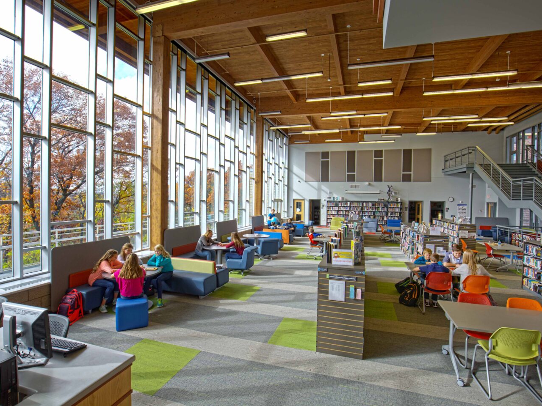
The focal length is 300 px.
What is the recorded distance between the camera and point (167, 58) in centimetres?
782

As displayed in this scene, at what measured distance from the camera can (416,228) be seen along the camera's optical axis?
35.8ft

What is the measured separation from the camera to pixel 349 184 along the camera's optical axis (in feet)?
68.7

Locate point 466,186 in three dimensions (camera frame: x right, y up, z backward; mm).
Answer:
(12390, 1032, -18871)

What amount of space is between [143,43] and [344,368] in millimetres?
8235

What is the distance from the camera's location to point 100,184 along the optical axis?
6521 millimetres

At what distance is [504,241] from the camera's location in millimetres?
14223

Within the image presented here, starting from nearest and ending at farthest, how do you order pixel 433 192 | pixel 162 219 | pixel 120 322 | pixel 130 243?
pixel 120 322 → pixel 130 243 → pixel 162 219 → pixel 433 192

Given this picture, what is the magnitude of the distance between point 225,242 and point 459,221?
8.11 m

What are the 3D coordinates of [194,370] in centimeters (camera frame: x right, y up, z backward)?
(-91, -201, -361)

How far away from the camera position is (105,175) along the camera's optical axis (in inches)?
259

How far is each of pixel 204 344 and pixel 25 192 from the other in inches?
157

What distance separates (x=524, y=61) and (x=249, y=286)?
11276 mm

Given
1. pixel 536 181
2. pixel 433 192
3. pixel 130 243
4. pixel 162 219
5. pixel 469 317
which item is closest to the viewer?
pixel 469 317

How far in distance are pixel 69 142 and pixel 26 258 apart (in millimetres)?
2232

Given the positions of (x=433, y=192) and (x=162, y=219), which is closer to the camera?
(x=162, y=219)

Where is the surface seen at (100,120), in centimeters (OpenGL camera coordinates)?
(-362, 175, -644)

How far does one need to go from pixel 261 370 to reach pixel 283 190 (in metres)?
18.3

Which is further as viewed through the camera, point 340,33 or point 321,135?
point 321,135

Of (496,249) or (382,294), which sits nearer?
(382,294)

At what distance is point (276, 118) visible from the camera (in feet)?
58.7

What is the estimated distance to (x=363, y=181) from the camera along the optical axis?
2068 cm

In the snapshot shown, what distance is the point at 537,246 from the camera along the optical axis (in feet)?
22.0
